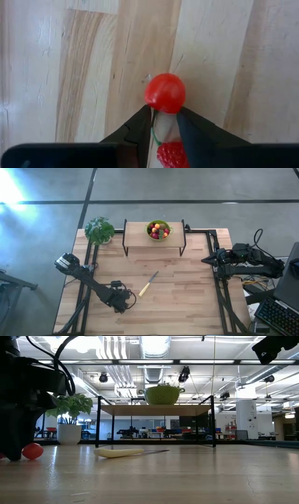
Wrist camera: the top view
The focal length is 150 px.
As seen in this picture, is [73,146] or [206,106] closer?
[73,146]

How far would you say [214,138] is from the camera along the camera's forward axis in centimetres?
6.1

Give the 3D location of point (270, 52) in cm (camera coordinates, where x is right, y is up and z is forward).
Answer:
(7.5, 2.1, 9.4)

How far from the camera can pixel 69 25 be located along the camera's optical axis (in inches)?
4.44

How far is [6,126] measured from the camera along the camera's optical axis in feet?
0.45

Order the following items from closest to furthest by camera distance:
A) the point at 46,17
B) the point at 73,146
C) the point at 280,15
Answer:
1. the point at 73,146
2. the point at 280,15
3. the point at 46,17

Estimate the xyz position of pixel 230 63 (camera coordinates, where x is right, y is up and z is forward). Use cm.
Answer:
(5.2, 1.5, 9.9)

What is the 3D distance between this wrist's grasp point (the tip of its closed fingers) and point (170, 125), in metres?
0.01

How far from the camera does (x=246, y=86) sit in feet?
0.33

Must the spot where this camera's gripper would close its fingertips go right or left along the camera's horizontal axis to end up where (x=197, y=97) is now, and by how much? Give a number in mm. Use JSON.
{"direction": "right", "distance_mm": 23}

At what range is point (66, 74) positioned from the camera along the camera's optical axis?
0.391 ft

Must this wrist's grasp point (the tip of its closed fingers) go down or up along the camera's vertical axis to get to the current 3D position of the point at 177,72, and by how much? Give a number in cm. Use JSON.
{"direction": "up", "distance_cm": 2.8}

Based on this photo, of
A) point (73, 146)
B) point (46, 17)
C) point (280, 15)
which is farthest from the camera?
point (46, 17)

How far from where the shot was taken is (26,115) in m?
0.13

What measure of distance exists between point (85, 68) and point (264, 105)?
12.9 centimetres

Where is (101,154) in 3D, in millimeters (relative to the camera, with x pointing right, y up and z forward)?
(-12, -16, 35)

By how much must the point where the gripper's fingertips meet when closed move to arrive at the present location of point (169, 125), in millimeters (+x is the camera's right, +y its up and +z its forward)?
(4, -11, 1)

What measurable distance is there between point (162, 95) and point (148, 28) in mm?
48

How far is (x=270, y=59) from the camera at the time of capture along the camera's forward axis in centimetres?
9.4

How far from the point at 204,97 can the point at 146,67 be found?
0.04 m

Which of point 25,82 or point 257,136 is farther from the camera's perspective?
point 25,82

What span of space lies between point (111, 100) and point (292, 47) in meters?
0.12

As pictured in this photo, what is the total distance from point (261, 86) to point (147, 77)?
0.248ft

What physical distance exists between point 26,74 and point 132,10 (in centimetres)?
10.3

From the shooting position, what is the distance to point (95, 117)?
0.12 meters

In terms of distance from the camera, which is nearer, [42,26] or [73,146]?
[73,146]

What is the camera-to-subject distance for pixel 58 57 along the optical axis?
0.388 ft
